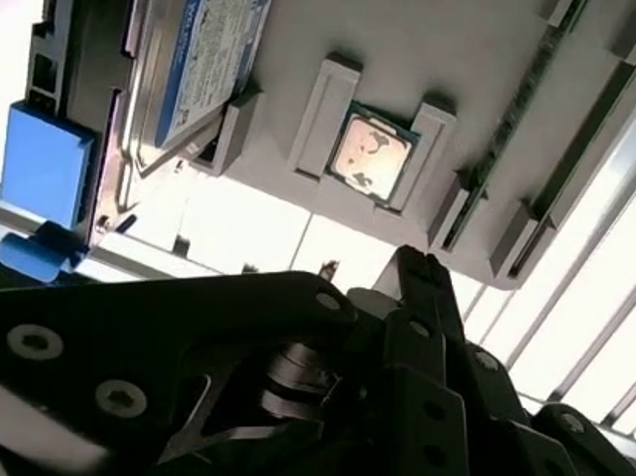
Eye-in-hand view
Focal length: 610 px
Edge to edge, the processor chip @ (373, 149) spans 0.032 m.
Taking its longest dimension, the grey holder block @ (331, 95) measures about 0.052 m.
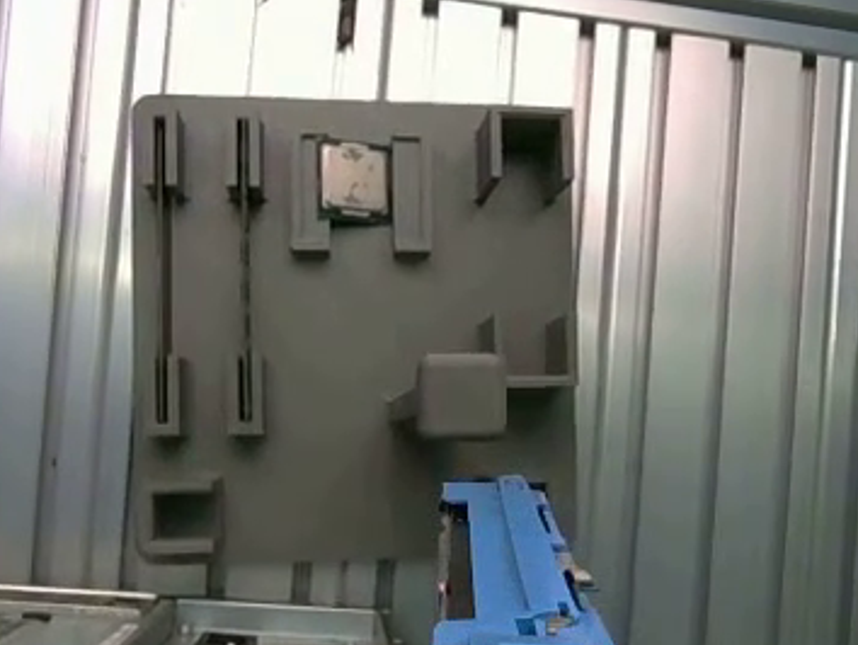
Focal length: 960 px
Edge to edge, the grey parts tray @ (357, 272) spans 0.200 m.
